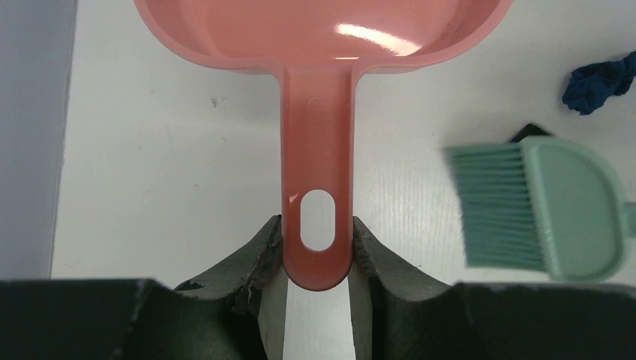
Find the depth of the spot at pixel (x=564, y=201). I need it in mm.
Answer: 250 mm or so.
From the spot at pixel (x=374, y=227), how far is the spot at pixel (x=253, y=43)? I need it in mm.
Answer: That's roughly 218 mm.
What's the z-distance of the spot at pixel (x=374, y=227) from the camera? I need it in mm.
Answer: About 312 mm.
